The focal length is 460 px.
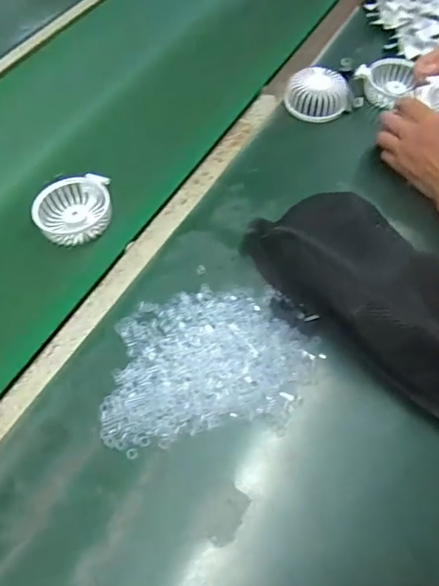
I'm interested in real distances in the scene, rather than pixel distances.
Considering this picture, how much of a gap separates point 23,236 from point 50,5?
68.0 centimetres

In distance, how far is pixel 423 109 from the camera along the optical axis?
1.756 ft

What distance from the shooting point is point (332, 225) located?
451 mm

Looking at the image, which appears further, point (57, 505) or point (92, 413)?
point (92, 413)

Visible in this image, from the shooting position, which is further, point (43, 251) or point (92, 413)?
point (43, 251)

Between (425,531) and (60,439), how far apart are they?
1.055 feet

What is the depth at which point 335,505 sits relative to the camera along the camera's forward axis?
37.9 centimetres

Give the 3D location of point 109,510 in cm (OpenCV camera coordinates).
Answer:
(-9.2, 18.2, 38.7)

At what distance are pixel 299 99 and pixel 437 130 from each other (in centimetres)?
20.0

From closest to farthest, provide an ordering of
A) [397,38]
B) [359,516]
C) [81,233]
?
[359,516], [81,233], [397,38]

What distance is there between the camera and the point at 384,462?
404 mm

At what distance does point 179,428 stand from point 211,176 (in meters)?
0.329

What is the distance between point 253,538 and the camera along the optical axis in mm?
372

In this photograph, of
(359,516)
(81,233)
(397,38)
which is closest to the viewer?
(359,516)

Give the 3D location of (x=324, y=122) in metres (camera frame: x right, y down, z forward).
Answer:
(0.150, -0.243, 0.659)

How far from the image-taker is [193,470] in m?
0.402

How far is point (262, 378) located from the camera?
43.3 cm

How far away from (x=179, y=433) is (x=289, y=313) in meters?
0.162

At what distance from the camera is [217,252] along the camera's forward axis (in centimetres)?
52.8

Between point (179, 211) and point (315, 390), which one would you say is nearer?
point (315, 390)

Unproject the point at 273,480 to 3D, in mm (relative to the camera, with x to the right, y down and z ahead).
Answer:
(46, 160, 394)

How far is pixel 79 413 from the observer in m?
0.433

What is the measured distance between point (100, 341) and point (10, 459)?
133 millimetres
